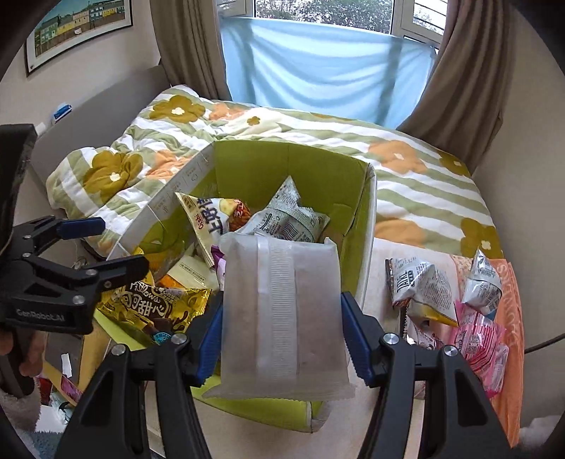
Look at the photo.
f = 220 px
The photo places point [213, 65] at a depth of 0.894 meters.
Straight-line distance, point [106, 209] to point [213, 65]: 0.980 meters.
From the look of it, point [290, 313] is 0.100 meters from the camera.
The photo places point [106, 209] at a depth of 0.562 meters.
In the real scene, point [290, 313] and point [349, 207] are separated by 0.220 meters, point to point.
